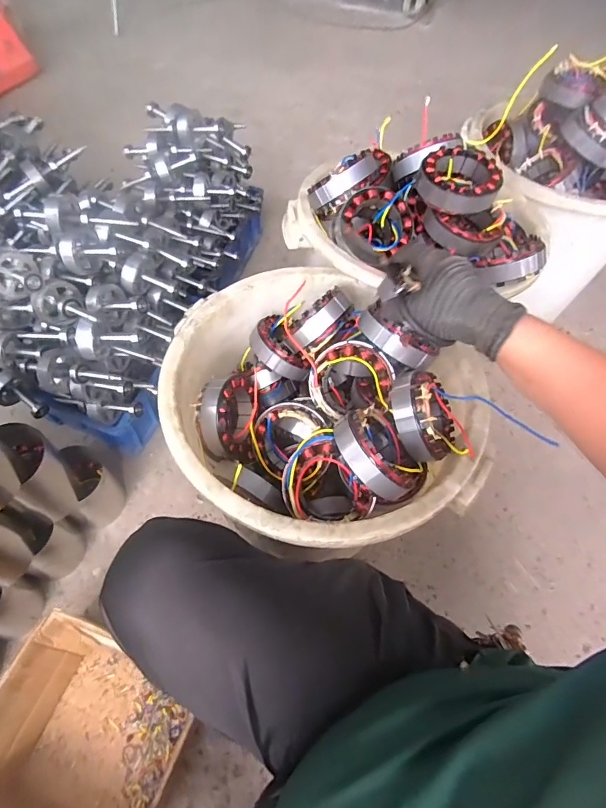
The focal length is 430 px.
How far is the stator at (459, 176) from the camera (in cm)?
64.3
